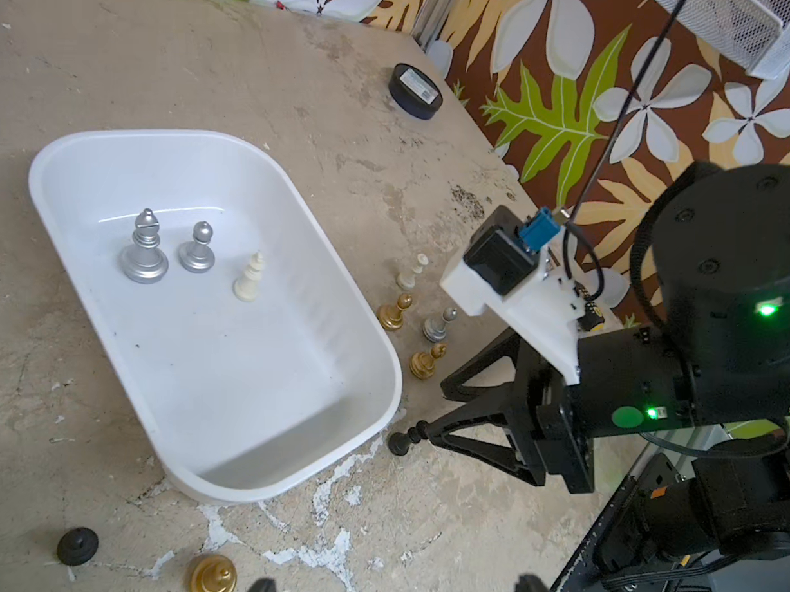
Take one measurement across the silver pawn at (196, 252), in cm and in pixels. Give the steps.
True size: about 3.5 cm
Edges: (194, 226), (198, 273)
Size in pixels = sqrt((198 - 194)^2 + (273 - 226)^2) = 47 px
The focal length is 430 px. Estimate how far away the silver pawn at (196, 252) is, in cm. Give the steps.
Distance from the camera = focal length * true size / size in pixels = 430 * 3.5 / 47 = 32.0 cm
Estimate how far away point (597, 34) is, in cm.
63.1
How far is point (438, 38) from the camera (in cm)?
80.8
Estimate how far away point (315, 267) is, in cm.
34.3
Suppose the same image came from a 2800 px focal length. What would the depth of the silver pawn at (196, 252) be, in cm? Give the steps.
Distance from the camera = focal length * true size / size in pixels = 2800 * 3.5 / 47 = 208.5 cm
